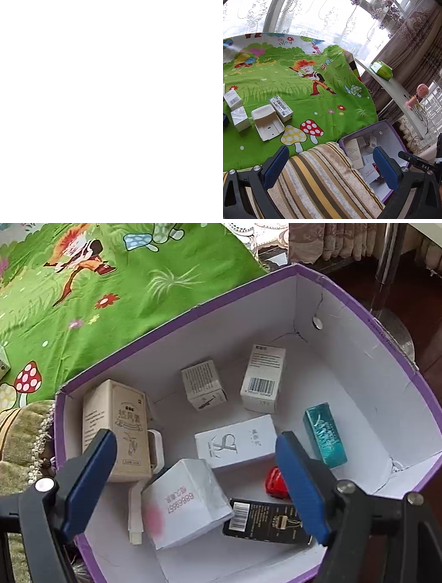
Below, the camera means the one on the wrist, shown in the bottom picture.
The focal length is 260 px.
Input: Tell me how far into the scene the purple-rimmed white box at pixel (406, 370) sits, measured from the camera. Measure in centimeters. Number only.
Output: 18.3
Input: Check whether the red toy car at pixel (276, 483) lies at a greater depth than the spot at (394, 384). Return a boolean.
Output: True
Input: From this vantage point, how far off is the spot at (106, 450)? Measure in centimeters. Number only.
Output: 10.2
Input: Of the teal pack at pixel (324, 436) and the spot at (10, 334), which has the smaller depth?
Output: teal pack at pixel (324, 436)
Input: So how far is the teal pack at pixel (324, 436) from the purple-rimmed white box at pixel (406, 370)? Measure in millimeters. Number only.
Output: 104
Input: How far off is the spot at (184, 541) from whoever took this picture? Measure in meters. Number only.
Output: 0.237
